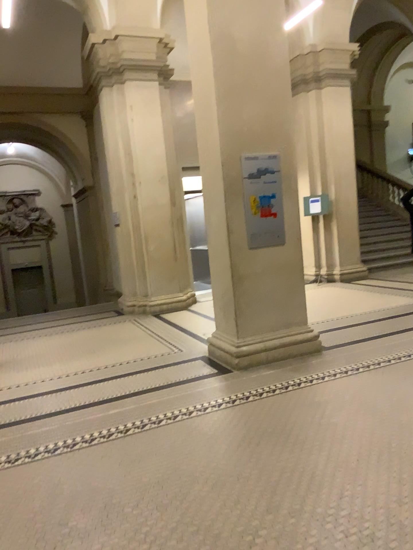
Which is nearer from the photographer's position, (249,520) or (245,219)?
(249,520)

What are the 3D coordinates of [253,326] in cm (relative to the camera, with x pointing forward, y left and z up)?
(456, -48, -58)

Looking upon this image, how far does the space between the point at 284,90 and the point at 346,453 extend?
3441 millimetres

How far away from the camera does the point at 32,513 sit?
2.41m

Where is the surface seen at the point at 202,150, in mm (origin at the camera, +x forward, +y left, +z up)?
(4484, 33, 1166)

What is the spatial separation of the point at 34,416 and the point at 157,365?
1365mm

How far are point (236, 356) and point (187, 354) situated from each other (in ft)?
2.14

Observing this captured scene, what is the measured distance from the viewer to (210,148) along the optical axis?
14.6 feet

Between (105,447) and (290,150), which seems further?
(290,150)

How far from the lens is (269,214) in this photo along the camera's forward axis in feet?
15.0

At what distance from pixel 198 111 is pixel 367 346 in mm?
2926

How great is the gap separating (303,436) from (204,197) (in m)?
2.60

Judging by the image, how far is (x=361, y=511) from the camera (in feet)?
7.18

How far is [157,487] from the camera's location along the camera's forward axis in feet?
8.36

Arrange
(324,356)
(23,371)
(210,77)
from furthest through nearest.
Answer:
(23,371), (324,356), (210,77)

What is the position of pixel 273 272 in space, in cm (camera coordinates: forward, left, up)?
(462, -68, -4)

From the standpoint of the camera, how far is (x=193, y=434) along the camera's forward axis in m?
3.17

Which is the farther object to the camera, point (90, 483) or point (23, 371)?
point (23, 371)

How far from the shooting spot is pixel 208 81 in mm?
4297

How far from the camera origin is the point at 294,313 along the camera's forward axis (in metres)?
4.75

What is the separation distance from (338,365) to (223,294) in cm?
127

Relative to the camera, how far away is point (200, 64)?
169 inches

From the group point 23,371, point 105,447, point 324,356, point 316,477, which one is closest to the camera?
point 316,477
